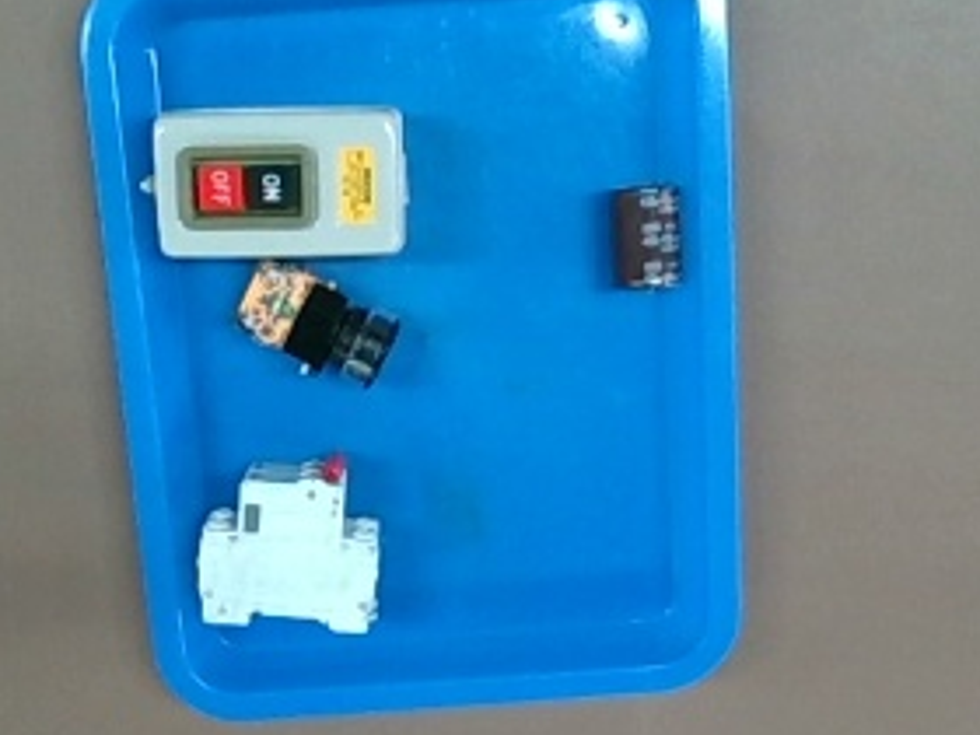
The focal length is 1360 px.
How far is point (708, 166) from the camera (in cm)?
56.4
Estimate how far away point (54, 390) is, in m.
0.61
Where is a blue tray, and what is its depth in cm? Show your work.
Position in the image: (537, 442)
Opposite edges: (117, 344), (732, 298)
Size in pixels = sqrt((732 - 117)^2 + (344 - 298)^2) = 617 px
Actual size: about 26.2 cm
Depth = focal length * actual size / size in pixels = 1360 * 26.2 / 617 = 57.8 cm
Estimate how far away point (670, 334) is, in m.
0.60
